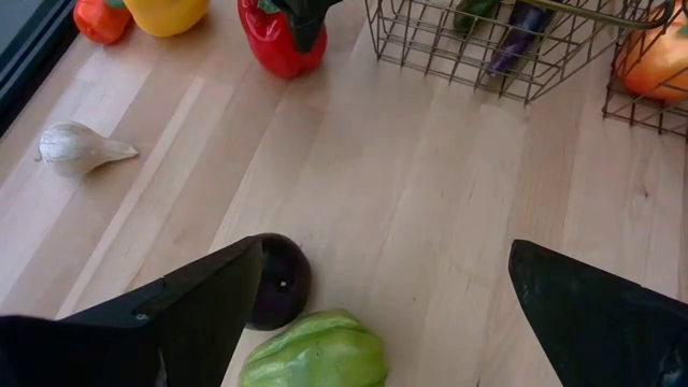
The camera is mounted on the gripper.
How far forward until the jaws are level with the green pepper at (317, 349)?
Approximately 76 mm.
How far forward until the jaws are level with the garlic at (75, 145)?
Approximately 178 mm.
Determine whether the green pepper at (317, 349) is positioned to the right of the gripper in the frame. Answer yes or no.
No
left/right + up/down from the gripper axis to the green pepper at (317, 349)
It's 29 mm to the left and 109 mm down in the gripper's frame.
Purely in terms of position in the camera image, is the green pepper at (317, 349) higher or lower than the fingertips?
In the camera image, the green pepper at (317, 349) appears lower than the fingertips.
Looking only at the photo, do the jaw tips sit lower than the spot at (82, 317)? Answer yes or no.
No.
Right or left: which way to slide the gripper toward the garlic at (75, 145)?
Should be left.
